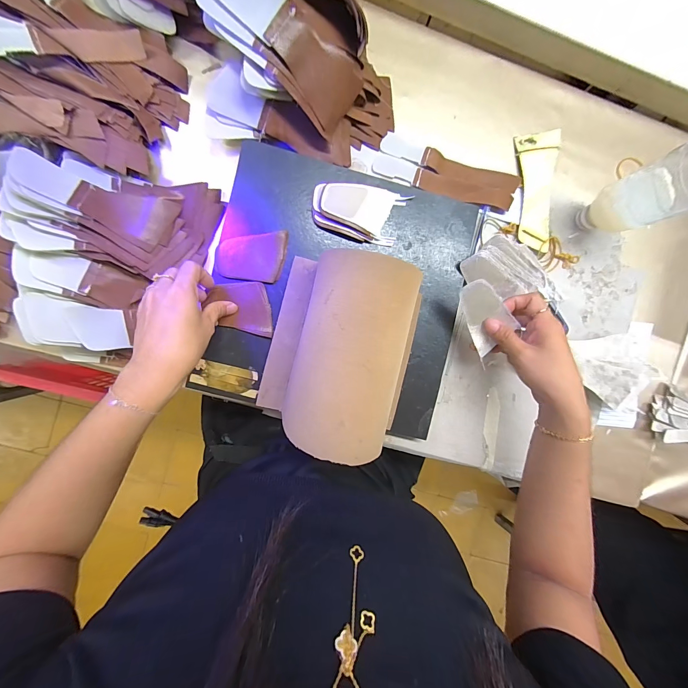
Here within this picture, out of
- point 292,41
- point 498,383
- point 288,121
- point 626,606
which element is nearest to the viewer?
point 292,41

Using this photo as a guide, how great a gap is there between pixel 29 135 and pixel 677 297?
32.63 inches

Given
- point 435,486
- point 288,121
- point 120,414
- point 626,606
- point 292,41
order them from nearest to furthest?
point 120,414 < point 292,41 < point 288,121 < point 626,606 < point 435,486

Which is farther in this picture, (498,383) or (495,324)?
(498,383)

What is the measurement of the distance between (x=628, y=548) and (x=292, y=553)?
2.879 feet

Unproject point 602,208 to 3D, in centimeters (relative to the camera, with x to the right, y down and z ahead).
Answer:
(30.6, -16.1, 37.5)

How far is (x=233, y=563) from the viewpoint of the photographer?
0.192 metres

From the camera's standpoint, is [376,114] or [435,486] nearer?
[376,114]

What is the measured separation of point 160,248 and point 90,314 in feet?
0.339

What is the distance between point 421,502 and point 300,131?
1.262m

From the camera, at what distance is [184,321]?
299 millimetres

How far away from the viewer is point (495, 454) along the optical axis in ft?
1.434

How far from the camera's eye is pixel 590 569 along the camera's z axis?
1.069 feet

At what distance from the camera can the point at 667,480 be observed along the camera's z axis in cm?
46.8

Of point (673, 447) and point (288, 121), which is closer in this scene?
point (288, 121)

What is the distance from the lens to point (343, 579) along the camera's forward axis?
20.2cm

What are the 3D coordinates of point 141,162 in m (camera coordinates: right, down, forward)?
(-0.226, -0.203, 0.354)

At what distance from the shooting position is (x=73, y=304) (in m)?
0.342

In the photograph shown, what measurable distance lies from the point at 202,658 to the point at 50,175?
16.72 inches

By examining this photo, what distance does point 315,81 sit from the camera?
33.6cm

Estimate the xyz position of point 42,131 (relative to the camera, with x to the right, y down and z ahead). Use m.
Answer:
(-0.313, -0.221, 0.330)

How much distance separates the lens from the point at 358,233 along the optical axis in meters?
0.377

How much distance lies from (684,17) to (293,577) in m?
0.772
